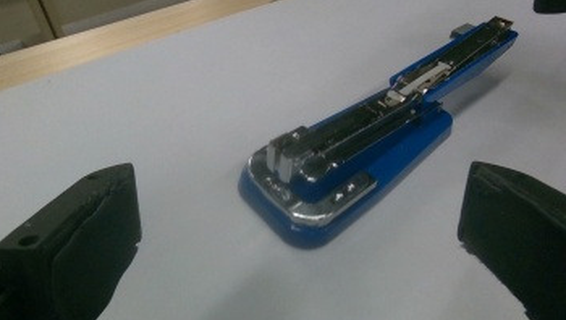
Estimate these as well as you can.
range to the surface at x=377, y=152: 189 millimeters
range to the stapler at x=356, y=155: 177 millimeters
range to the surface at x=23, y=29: 1112 millimeters
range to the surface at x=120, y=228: 80 millimeters
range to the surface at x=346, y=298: 150 millimeters
